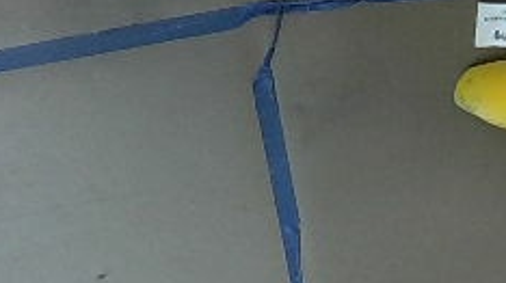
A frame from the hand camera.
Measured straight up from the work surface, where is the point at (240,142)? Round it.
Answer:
About 0 centimeters.
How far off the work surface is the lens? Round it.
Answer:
About 46 centimeters.
